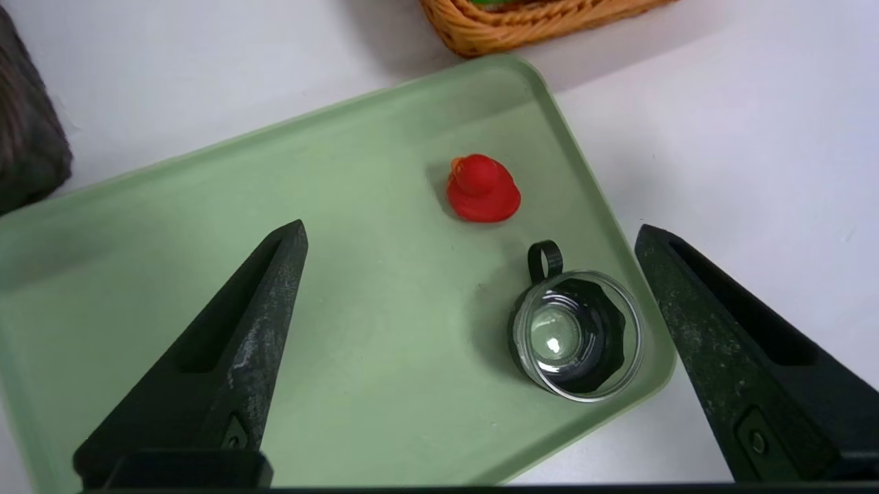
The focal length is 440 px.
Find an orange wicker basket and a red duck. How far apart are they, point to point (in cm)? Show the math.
Orange wicker basket: at (522, 27), depth ≈ 25.5 cm
Red duck: at (484, 188), depth ≈ 27.9 cm
Difference across the image ≈ 9.2 cm
Depth difference = 27.9 − 25.5 = 2.4 cm
Total distance = √(difference across the image² + depth difference²) = √(9.2² + 2.4²) = 9.5 cm
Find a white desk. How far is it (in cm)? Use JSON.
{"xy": [741, 136], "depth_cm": 36.7}
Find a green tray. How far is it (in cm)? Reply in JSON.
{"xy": [371, 440], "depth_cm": 27.2}
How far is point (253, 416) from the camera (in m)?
0.082
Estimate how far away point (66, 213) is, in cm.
26.7
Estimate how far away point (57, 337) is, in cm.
25.5
